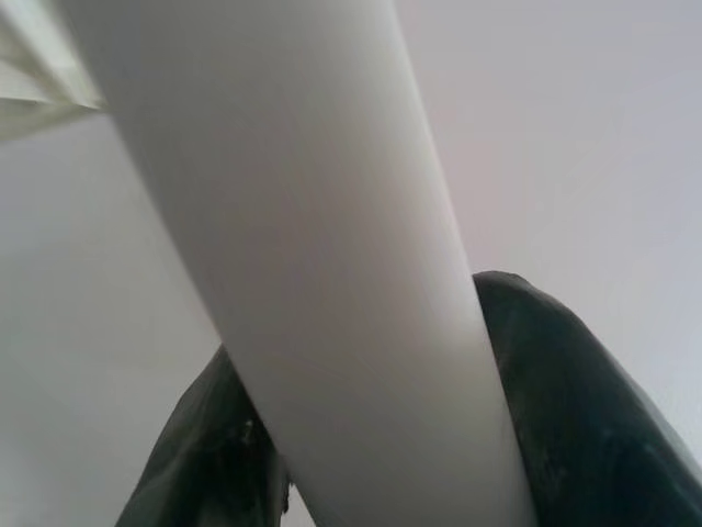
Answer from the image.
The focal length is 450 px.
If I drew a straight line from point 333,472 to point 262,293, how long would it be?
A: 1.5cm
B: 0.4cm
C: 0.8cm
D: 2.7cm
D

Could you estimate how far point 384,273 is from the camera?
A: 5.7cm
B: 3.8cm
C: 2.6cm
A

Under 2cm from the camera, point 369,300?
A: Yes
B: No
B

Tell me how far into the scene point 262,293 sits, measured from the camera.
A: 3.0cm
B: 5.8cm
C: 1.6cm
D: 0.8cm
B

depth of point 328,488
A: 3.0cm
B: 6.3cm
B

